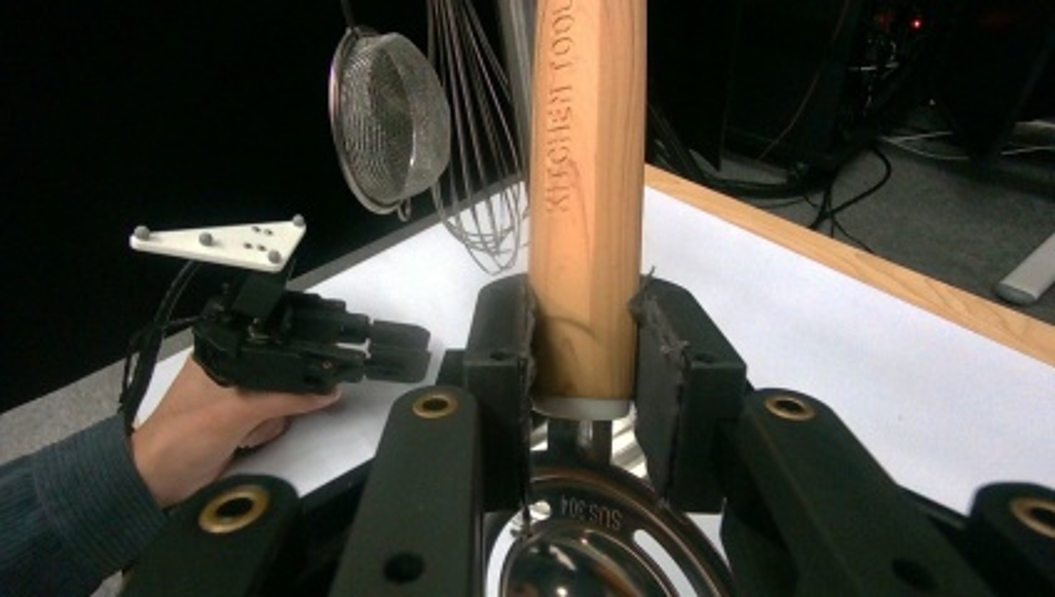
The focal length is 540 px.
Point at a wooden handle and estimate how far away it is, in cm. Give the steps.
Pixel: (585, 197)
Opposite edges: (531, 210), (640, 210)
Size in the image = 640 - 531 = 109 px
Real size ≈ 2.1 cm
Depth = focal length * real size / size in the image = 540 * 2.1 / 109 = 10.4 cm
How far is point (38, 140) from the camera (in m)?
0.904
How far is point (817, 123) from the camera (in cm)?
145.1
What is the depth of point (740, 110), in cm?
156.8
